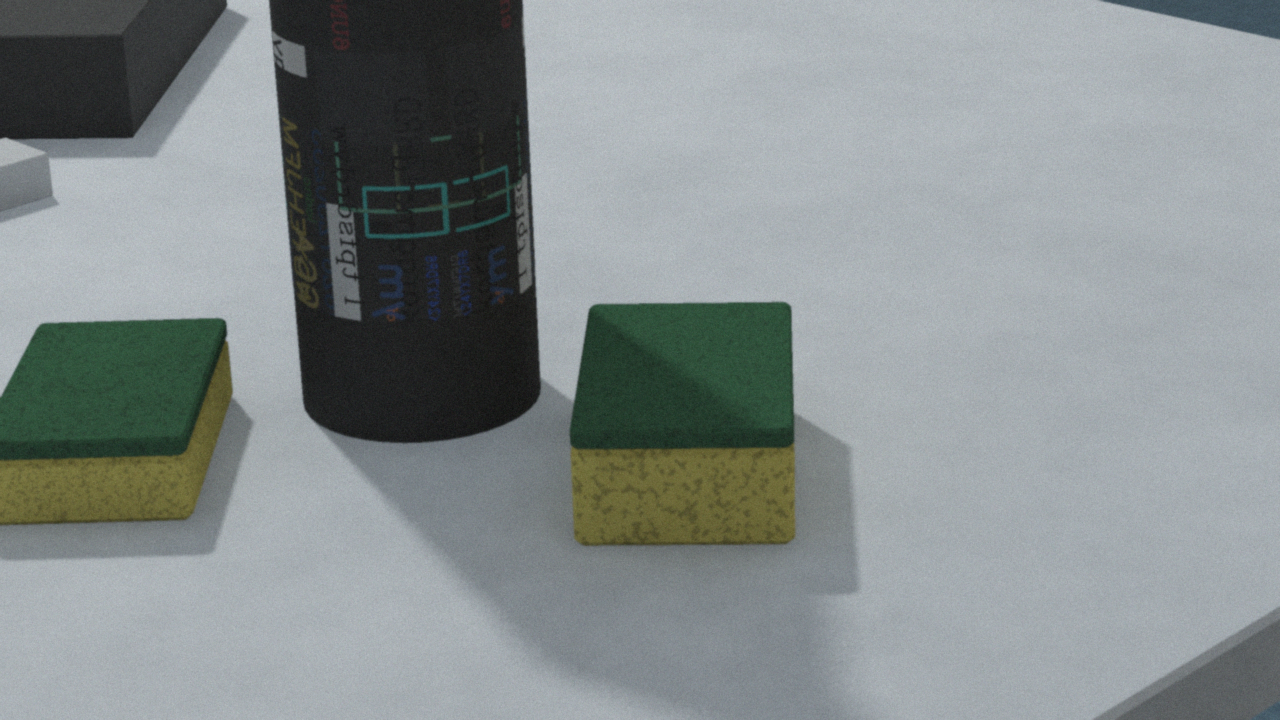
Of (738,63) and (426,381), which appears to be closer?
(426,381)

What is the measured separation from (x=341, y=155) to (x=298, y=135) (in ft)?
0.058

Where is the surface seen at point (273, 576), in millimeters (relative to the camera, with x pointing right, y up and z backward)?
(-102, -60, -758)

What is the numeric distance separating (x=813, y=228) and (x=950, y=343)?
11.9 centimetres

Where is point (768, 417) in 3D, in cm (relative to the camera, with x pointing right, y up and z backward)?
(3.6, -1.6, -75.9)

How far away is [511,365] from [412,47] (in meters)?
0.110

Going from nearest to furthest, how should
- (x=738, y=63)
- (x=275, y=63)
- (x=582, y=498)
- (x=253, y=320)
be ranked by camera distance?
(x=582, y=498) → (x=275, y=63) → (x=253, y=320) → (x=738, y=63)

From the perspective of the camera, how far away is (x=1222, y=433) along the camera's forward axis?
32.56 inches

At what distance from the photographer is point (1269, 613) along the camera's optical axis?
0.723 metres

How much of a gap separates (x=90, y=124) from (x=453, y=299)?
353 millimetres

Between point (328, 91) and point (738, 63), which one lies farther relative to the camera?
point (738, 63)

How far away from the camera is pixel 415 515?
2.596 ft

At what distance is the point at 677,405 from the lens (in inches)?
30.25

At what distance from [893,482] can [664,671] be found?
128mm

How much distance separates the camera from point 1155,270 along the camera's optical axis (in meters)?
0.953

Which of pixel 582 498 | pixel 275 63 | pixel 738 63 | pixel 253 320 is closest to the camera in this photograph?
pixel 582 498

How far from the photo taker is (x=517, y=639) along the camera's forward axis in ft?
2.365

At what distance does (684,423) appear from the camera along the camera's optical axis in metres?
0.757

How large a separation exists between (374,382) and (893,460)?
159mm

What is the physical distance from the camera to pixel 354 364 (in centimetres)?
83.2

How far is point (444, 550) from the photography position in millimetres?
770

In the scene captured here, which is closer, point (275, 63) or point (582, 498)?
point (582, 498)

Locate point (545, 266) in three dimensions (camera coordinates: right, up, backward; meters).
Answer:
(-0.034, 0.033, -0.974)
